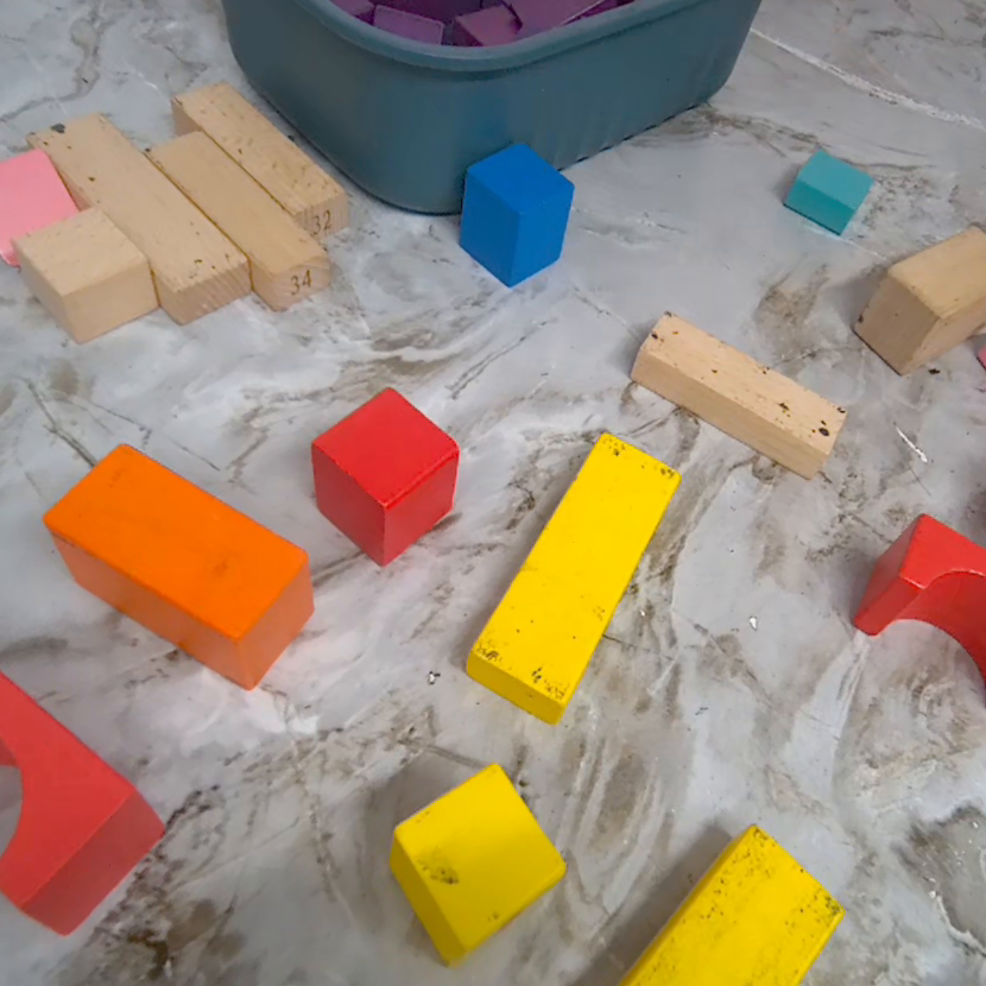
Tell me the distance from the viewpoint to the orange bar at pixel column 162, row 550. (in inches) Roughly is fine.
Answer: ~8 inches
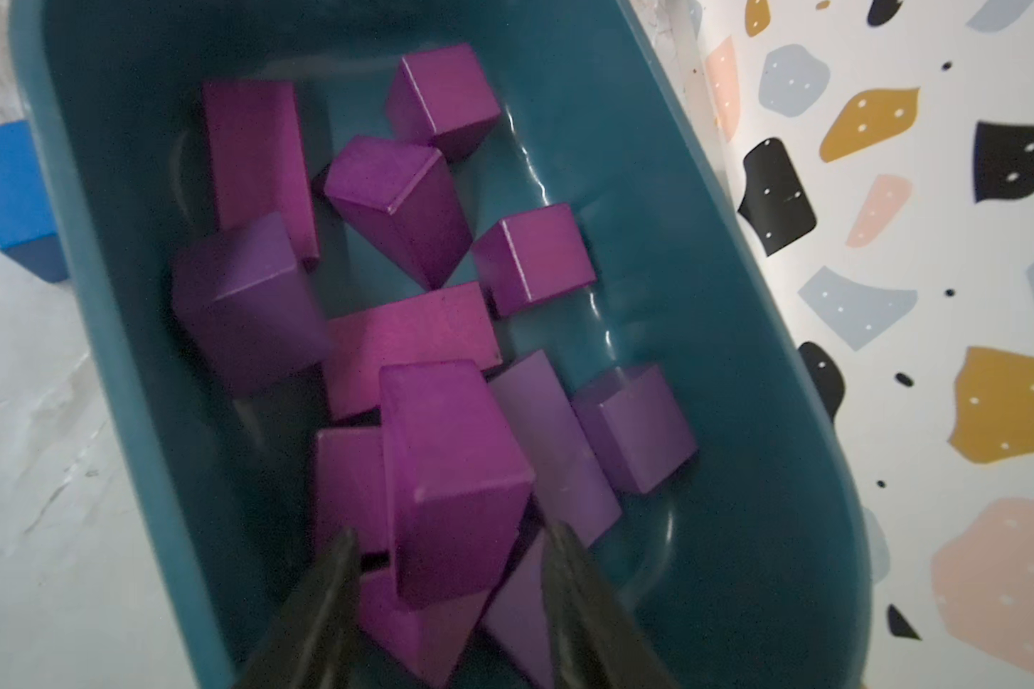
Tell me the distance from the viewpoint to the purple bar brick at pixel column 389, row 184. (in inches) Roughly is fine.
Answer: ~6 inches
